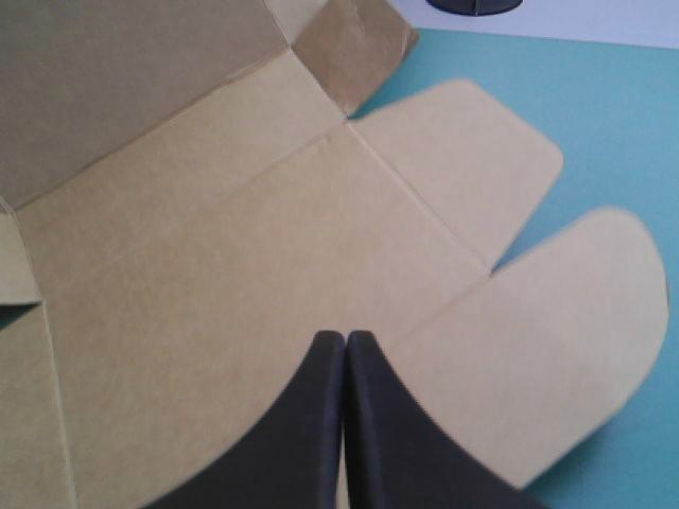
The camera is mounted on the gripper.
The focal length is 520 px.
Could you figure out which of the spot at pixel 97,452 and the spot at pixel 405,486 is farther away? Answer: the spot at pixel 97,452
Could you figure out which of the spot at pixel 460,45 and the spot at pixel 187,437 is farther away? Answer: the spot at pixel 460,45
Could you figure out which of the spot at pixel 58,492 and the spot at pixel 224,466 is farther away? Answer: the spot at pixel 58,492
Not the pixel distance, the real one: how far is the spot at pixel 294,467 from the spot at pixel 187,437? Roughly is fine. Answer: around 11 inches
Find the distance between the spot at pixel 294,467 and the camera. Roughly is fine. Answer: around 3 inches
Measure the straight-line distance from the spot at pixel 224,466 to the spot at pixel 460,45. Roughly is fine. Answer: around 26 inches
